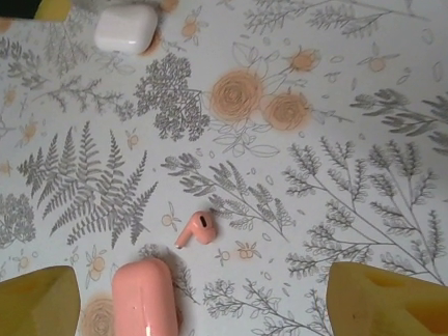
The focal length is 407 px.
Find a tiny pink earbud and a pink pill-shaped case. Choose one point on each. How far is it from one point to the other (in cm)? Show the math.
Tiny pink earbud: pixel (197, 227), depth ≈ 26.8 cm
Pink pill-shaped case: pixel (145, 306), depth ≈ 26.0 cm
Offset across the image ≈ 5.9 cm
Depth offset = 26.8 - 26.0 = 0.8 cm
Total distance = √(offset across the image² + depth offset²) = √(5.9² + 0.8²) = 6.0 cm
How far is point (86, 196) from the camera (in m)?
0.336
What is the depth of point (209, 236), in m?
0.269
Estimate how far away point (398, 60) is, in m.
0.255
